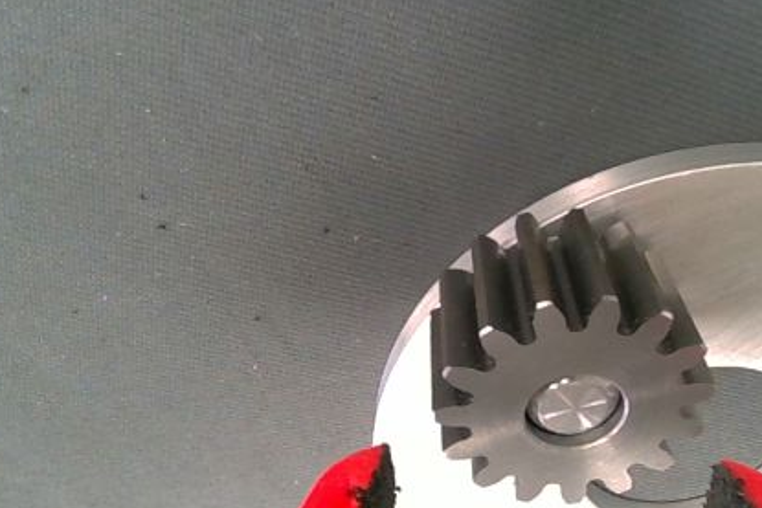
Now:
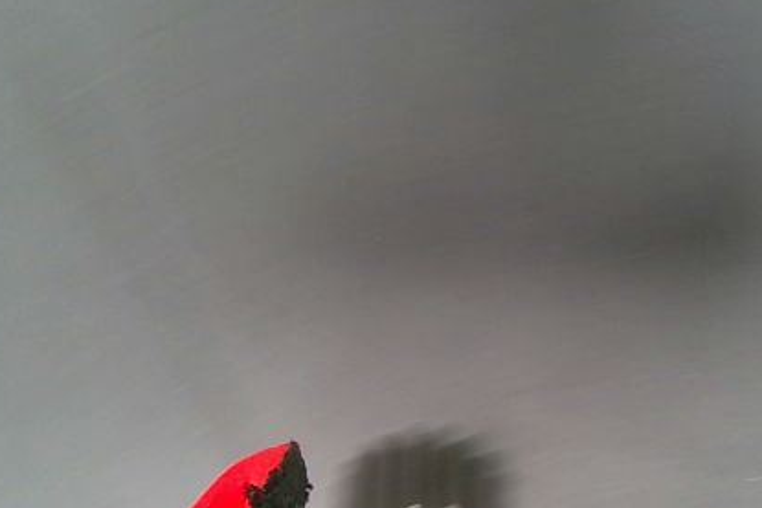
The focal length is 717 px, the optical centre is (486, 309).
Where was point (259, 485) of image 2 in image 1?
on the gripper
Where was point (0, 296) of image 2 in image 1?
out of view
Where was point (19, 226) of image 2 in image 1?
out of view
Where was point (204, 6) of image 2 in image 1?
out of view
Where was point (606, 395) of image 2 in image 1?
out of view
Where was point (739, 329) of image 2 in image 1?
out of view
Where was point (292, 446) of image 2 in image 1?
on the gripper
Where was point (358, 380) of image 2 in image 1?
out of view
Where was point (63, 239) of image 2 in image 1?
out of view
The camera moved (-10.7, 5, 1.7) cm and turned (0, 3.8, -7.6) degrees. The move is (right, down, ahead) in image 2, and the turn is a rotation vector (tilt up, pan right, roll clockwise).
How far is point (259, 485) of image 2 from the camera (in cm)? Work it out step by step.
In image 1: it moves with the camera, so can't triangulate
Estimated depth ≈ 8.3 cm
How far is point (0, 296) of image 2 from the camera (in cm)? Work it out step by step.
In image 1: out of view, so can't triangulate
Estimated depth ≈ 14.1 cm
